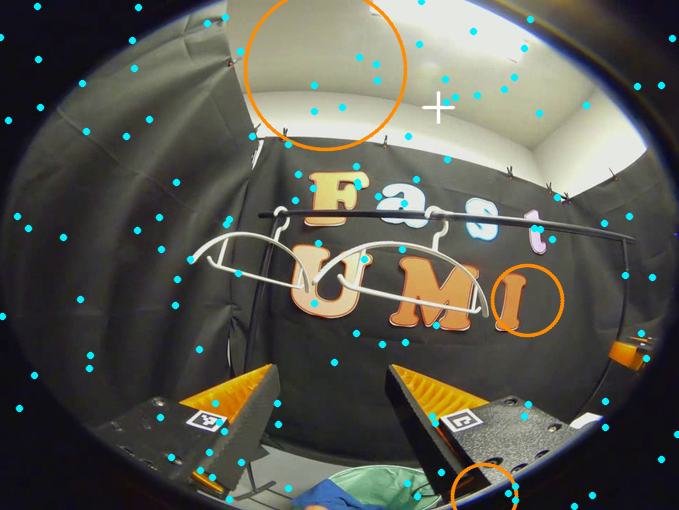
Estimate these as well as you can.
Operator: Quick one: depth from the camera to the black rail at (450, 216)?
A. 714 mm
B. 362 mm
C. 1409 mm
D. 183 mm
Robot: B
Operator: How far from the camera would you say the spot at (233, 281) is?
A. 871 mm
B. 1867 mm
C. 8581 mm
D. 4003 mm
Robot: A
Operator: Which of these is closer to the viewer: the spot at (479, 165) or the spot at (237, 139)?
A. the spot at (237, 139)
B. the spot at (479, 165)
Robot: A
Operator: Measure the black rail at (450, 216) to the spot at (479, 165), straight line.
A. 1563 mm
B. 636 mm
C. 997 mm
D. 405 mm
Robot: C
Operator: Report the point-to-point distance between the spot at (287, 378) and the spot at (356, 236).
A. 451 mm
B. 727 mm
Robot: B
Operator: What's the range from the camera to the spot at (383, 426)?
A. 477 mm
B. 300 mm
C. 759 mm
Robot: C
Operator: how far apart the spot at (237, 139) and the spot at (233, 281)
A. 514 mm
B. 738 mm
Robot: B
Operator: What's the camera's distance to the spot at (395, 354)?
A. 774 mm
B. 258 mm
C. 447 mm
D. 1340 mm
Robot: A
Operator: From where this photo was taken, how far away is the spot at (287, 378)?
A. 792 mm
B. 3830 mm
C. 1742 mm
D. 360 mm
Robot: A
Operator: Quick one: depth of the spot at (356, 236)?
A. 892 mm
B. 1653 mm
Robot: A
